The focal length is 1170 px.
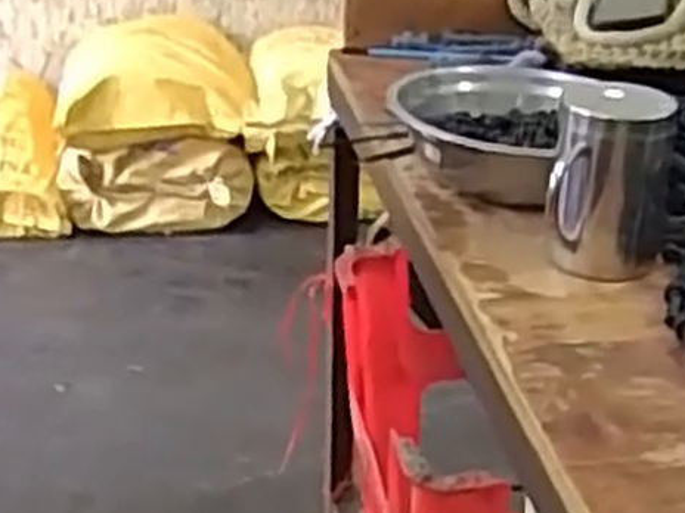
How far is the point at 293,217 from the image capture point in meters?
2.501

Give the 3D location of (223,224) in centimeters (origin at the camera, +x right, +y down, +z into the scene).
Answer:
(-23.5, -6.4, 245.2)

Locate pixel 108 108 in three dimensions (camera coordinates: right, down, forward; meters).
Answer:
(-0.442, -0.286, 2.352)

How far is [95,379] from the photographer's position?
2009mm

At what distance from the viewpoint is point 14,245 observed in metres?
2.394

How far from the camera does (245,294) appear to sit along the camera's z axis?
2.291 metres

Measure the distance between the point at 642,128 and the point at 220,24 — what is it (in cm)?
222.6

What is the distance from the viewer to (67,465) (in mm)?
1806

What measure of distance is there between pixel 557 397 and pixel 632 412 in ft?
0.141

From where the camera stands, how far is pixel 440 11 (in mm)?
1238

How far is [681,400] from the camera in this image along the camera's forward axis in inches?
25.25

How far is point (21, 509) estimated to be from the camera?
5.600ft

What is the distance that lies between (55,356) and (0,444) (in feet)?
0.776

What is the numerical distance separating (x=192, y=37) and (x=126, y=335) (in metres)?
0.823

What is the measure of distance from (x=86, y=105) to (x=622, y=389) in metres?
1.865

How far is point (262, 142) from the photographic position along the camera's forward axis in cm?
241.1

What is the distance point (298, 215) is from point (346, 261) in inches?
49.19

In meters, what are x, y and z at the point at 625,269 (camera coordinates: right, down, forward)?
(0.199, 0.009, 0.799)
